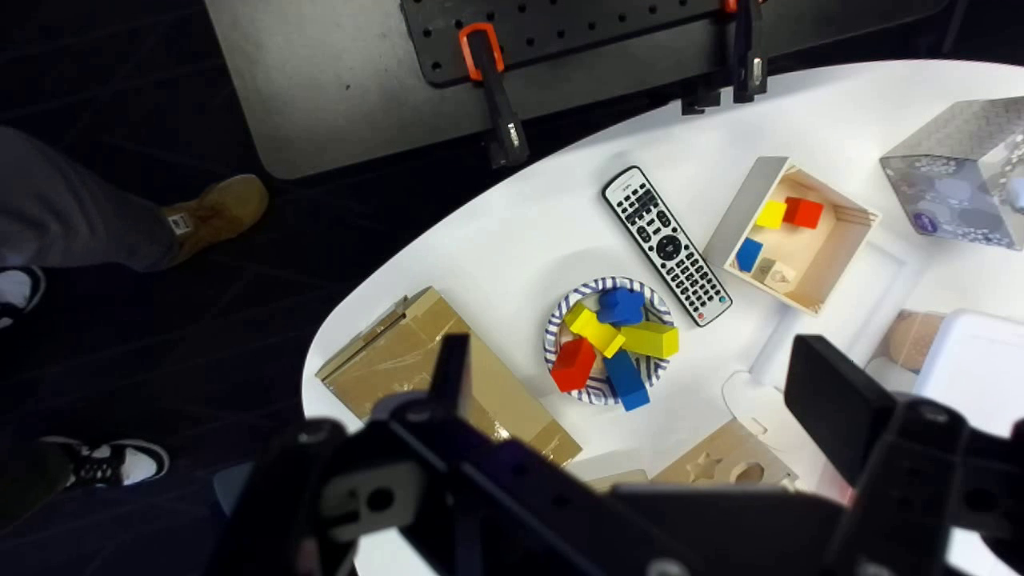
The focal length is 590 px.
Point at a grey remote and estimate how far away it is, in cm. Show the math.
Location: (630, 194)
Endpoints: (617, 176), (717, 316)
Size in pixels = √((717 - 617)² + (316 - 176)²) = 172 px
Actual size ≈ 20.4 cm
Distance = focal length · actual size / size in pixels = 590 · 20.4 / 172 = 70.0 cm
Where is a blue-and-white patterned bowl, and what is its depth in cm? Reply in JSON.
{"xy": [598, 394], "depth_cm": 67.7}
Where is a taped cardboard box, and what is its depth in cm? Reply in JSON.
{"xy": [382, 366], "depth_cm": 61.3}
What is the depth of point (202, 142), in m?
1.313
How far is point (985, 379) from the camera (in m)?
0.638
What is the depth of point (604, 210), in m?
0.658
